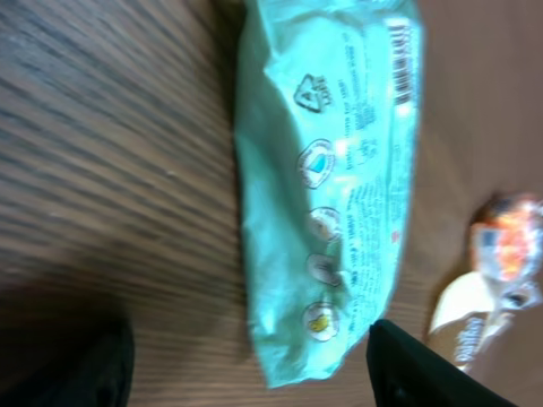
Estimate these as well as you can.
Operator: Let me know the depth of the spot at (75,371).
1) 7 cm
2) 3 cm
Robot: 1
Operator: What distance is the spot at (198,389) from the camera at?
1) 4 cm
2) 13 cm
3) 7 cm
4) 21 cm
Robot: 2
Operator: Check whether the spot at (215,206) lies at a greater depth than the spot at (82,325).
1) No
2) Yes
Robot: 2
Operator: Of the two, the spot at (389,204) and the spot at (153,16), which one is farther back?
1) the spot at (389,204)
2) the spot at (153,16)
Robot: 1
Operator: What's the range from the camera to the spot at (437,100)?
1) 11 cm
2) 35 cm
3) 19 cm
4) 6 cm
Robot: 3
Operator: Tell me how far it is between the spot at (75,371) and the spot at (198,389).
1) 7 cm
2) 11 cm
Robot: 1
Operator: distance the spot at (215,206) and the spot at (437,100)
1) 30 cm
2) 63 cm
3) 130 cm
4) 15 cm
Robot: 4
